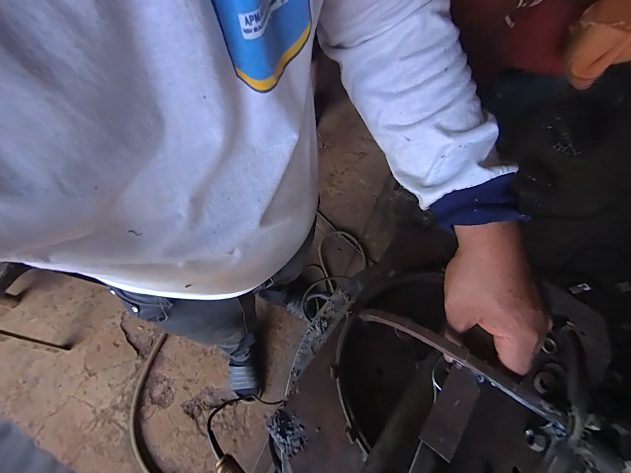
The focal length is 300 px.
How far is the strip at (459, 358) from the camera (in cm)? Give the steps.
Edge pixels: (364, 309), (564, 418)
Physical size ≈ 20.7 cm
Apparent size = sqrt((564 - 364)^2 + (418 - 309)^2) = 228 px
Depth = focal length * physical size / apparent size = 300 * 20.7 / 228 = 27.2 cm
